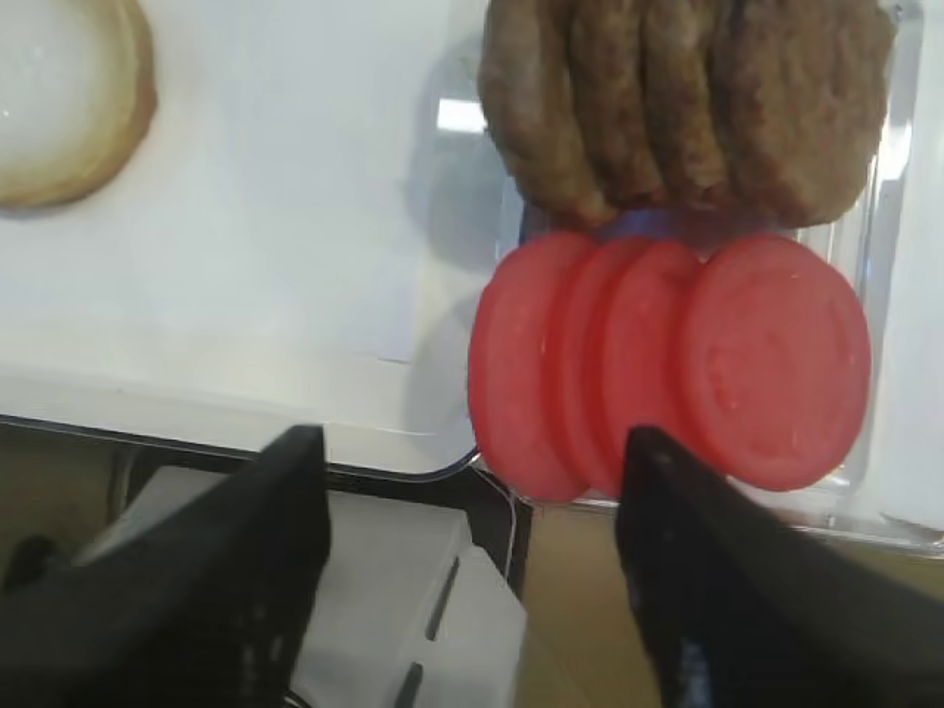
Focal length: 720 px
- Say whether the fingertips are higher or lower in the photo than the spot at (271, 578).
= higher
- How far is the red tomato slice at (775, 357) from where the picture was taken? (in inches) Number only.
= 9.0
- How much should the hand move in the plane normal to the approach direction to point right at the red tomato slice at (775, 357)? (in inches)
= right by 3.8, down by 0.9
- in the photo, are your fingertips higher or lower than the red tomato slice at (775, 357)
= lower
